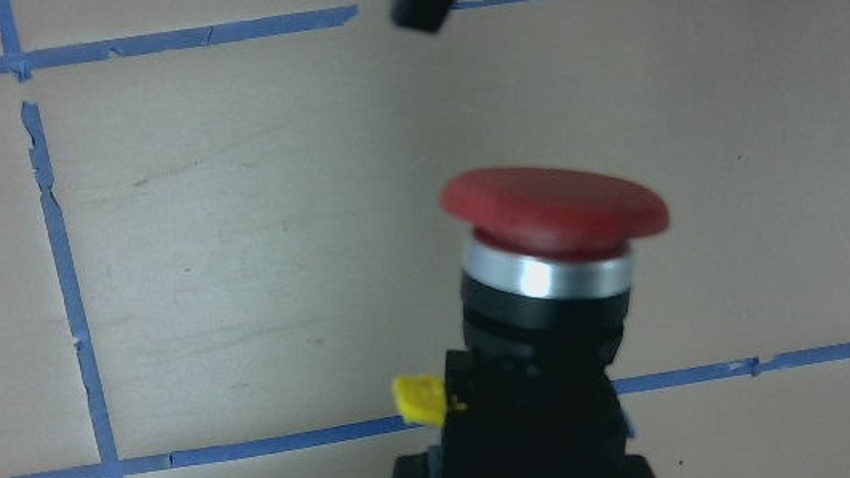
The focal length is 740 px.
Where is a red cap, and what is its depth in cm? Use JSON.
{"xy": [526, 210], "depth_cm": 13.5}
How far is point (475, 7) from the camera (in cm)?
41.2
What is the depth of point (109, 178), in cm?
41.2
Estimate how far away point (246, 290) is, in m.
0.43
